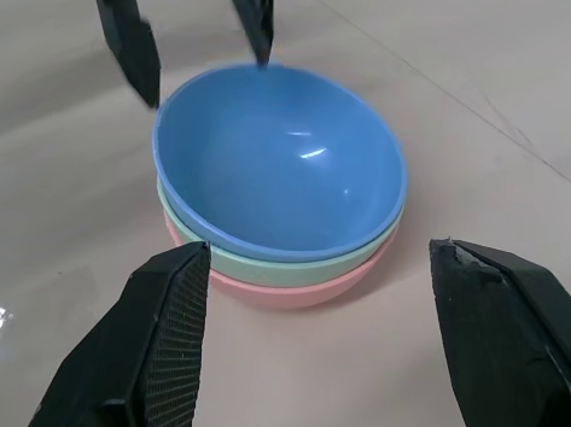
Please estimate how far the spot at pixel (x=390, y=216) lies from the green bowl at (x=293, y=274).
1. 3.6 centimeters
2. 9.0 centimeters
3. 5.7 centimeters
3

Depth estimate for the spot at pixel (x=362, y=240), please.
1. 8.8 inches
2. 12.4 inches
1

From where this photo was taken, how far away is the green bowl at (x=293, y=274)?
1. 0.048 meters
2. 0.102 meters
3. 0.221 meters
3

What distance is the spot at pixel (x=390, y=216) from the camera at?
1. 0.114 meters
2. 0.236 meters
2

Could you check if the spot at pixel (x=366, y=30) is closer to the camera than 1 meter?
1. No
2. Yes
2

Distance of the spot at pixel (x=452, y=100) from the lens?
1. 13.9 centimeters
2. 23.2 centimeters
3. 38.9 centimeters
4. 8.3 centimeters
3

